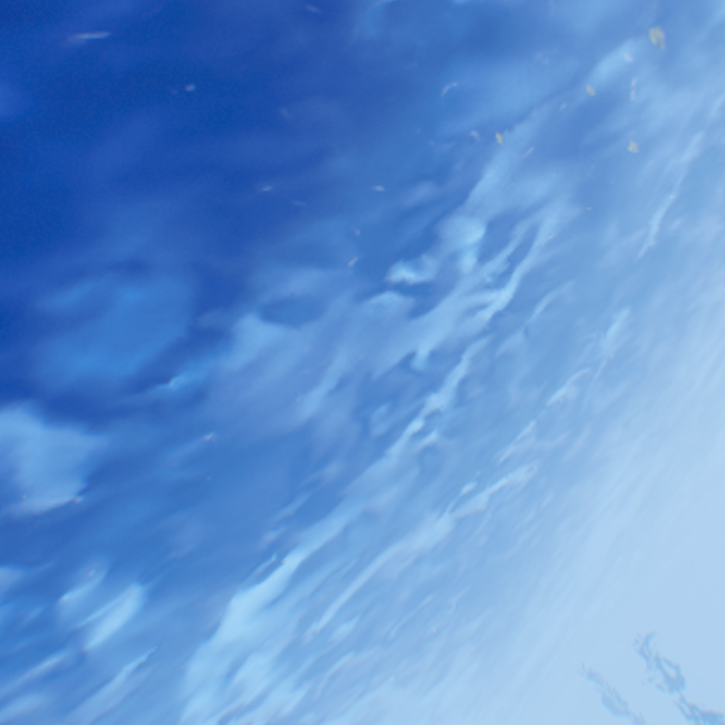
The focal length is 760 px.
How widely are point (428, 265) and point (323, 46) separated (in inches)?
205

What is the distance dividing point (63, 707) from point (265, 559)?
11.9 ft

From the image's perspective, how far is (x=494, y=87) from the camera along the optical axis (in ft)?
35.3

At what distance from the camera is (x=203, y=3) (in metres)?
7.16

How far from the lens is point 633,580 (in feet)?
232

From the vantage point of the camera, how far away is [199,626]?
1607 centimetres

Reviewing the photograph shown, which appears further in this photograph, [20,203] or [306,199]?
[306,199]

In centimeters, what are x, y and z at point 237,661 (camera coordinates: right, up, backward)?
(-237, -600, -1846)

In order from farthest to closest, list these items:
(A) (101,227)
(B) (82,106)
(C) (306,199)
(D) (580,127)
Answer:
(D) (580,127) > (C) (306,199) > (A) (101,227) > (B) (82,106)

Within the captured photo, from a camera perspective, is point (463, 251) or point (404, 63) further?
point (463, 251)

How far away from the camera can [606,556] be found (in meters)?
49.4

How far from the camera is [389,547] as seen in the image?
20.5 m

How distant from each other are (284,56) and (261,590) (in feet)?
38.2

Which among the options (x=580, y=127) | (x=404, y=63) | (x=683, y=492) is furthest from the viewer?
(x=683, y=492)

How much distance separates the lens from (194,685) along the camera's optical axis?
58.1 ft

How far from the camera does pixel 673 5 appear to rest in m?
12.4

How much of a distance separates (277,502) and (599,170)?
881 cm

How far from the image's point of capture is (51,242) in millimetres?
8123

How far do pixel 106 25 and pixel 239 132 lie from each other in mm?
1984

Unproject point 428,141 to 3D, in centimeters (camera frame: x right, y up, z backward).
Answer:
(93, 317, -1066)

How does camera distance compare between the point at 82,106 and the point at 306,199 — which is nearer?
the point at 82,106

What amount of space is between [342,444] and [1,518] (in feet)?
19.7

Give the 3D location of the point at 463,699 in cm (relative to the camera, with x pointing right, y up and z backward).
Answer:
(556, -1648, -4243)
